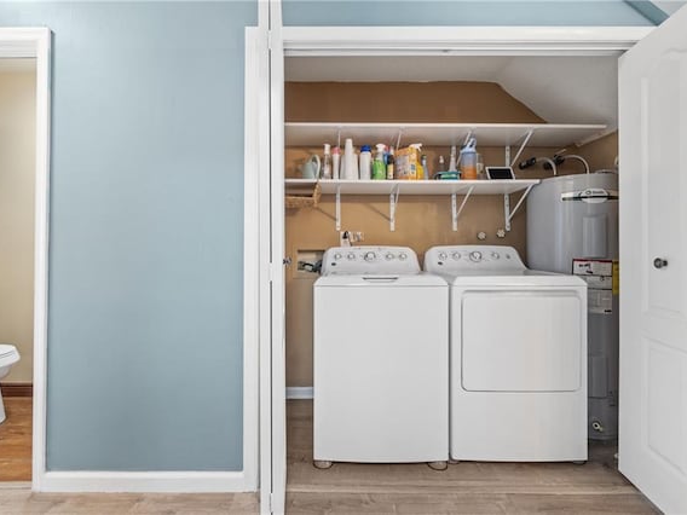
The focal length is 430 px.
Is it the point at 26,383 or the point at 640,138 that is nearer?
the point at 640,138

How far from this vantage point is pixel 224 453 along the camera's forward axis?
1.76 metres

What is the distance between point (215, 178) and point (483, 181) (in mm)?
1534

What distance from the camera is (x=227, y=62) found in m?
1.74

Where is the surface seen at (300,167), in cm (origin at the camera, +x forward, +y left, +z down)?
(280, 28, -59)

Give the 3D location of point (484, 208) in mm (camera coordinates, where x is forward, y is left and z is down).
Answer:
(2900, -955, -332)

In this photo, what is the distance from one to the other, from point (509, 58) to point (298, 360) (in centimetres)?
230

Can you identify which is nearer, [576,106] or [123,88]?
[123,88]

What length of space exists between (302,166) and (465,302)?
1.32 metres

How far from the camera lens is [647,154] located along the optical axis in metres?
1.66

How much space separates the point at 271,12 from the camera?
3.99 ft

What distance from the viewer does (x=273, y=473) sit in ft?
4.35

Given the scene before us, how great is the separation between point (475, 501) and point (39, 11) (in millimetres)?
2657

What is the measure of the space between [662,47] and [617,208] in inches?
38.2

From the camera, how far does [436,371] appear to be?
76.3 inches

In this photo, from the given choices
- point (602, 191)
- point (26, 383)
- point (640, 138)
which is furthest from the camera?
point (26, 383)

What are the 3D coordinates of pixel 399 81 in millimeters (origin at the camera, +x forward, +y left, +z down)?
(2869, -377, -1182)

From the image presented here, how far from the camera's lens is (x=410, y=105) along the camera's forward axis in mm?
2866

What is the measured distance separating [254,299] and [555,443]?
1.51 metres

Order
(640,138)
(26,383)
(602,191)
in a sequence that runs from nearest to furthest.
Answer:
(640,138), (602,191), (26,383)

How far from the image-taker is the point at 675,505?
1.51 meters

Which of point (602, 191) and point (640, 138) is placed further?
point (602, 191)

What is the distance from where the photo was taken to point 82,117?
5.70ft
